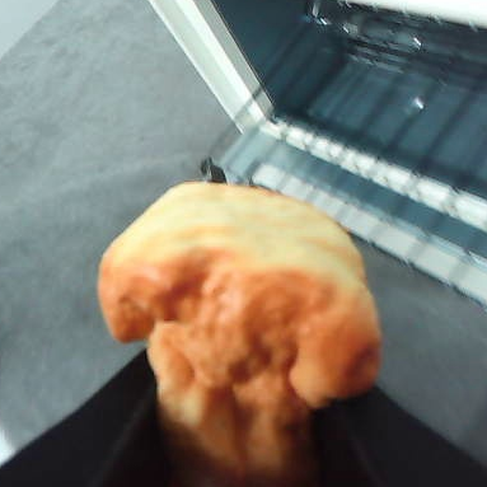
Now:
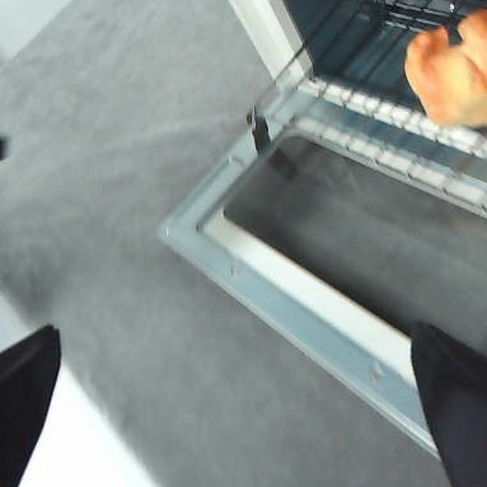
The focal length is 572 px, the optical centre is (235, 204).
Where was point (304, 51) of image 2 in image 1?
[262, 92]
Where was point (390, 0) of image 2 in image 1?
[354, 33]
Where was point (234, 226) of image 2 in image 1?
hidden
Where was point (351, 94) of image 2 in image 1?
[314, 138]
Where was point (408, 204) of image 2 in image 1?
[379, 263]
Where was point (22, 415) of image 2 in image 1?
on the gripper
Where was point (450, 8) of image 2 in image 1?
[417, 44]
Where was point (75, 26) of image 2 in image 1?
[36, 53]
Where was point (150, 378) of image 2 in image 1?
hidden
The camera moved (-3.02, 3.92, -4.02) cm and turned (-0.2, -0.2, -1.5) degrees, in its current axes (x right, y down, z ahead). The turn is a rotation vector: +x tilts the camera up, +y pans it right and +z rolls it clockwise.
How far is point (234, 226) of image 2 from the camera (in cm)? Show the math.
In image 1: hidden, so can't triangulate
Depth by eye ~ 46.2 cm
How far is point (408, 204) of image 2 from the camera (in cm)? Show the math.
In image 1: (379, 263)
Lens distortion: small
Corrected for the turn = (379, 263) rotated by (0.2, 0.2, 1.5) degrees = (380, 265)
Disparity in y = 265 - 204 = 61 px
Pixels from centre = 265 - 204 = 61 px
Depth = (focal length * move down - pixels from centre * move ahead) / disparity = (572 * 3.92 - 61 * (-4.02)) / 61 = (2242.24 - (-245.22)) / 61 = 2487.46 / 61 = 40.8 cm
